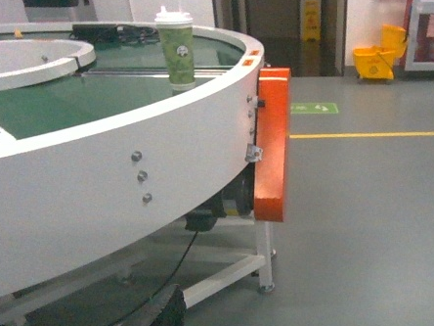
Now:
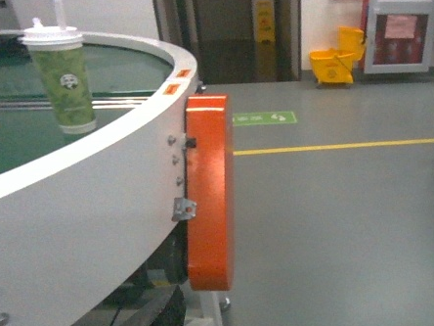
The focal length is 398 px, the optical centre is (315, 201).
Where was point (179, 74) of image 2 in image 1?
[251, 53]
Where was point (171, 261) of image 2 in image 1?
[241, 195]
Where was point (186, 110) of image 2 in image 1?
[258, 78]
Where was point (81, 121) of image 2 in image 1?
[186, 81]
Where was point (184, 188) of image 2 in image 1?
[254, 137]
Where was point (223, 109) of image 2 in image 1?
[286, 79]
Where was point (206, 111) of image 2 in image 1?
[273, 80]
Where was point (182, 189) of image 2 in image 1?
[253, 138]
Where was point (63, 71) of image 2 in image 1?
[179, 44]
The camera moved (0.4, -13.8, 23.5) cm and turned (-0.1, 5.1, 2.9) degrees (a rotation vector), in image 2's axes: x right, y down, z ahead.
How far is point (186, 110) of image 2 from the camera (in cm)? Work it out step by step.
In image 1: (258, 78)
Lens distortion: small
With the camera's turn undone = (258, 78) rotated by (0.1, -5.1, -2.9) degrees = (215, 79)
Parallax in y = 79 - 110 = -31 px
Pixels from centre = 79 - 201 = -122 px
Depth = (focal length * move down - pixels from centre * move ahead) / parallax = (398 * (-13.8) - (-122) * 23.5) / (-31) = (-5492.4 - (-2867)) / (-31) = -2625.4 / (-31) = 84.7 cm
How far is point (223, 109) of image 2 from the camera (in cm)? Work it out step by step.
In image 1: (286, 79)
Lens distortion: small
With the camera's turn undone = (286, 79) rotated by (0.1, -5.1, -2.9) degrees = (244, 79)
Parallax in y = 79 - 109 = -30 px
Pixels from centre = 79 - 201 = -122 px
Depth = (focal length * move down - pixels from centre * move ahead) / parallax = (398 * (-13.8) - (-122) * 23.5) / (-30) = (-5492.4 - (-2867)) / (-30) = -2625.4 / (-30) = 87.5 cm
